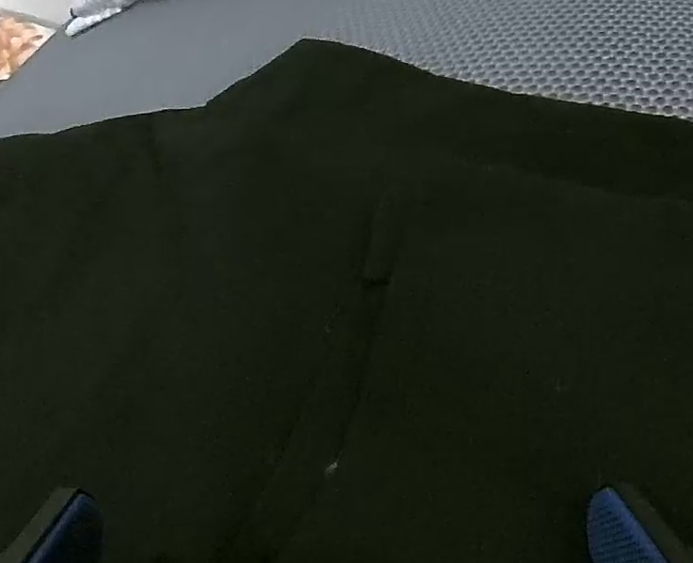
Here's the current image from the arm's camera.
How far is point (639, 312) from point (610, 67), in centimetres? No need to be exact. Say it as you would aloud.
thirteen centimetres
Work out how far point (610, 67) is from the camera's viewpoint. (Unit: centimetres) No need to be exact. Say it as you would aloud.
twenty centimetres
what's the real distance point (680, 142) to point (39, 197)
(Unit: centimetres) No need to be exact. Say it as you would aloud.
twenty-seven centimetres
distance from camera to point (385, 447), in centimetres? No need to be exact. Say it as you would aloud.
thirteen centimetres
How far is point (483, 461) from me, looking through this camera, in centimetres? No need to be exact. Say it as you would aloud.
twelve centimetres
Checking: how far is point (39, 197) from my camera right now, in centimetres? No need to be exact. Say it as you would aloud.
twenty-six centimetres
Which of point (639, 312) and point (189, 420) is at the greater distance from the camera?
point (189, 420)
